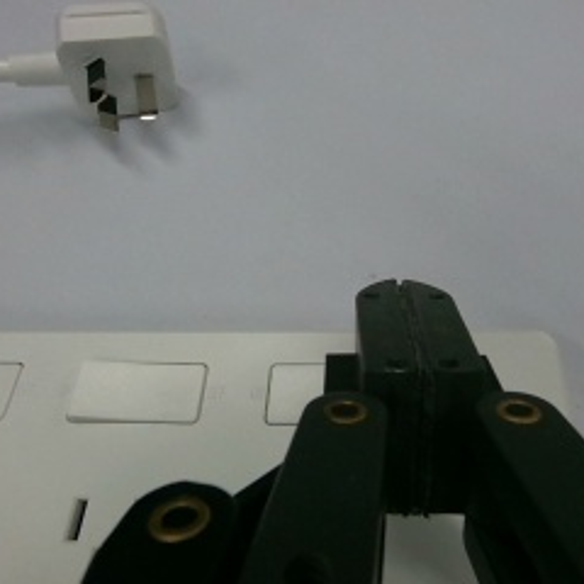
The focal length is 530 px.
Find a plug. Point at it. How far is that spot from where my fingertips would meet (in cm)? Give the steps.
Where the fingertips would meet: at (393, 332), depth: about 11.2 cm
Plug: at (115, 45), depth: about 17.1 cm
Ahead = object depth - fingertip depth = 17.1 - 11.2 = 5.9 cm
Right of the fingertips: about -8.6 cm
Down from the fingertips: about -8.9 cm
Straight-line distance = sqrt(ahead^2 + right^2 + down^2) = sqrt(5.9^2 + (-8.6)^2 + (-8.9)^2) = 13.7 cm
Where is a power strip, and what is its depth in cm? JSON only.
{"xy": [10, 431], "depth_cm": 11.2}
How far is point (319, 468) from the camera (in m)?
0.062
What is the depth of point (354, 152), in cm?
18.4
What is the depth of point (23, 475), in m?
0.108
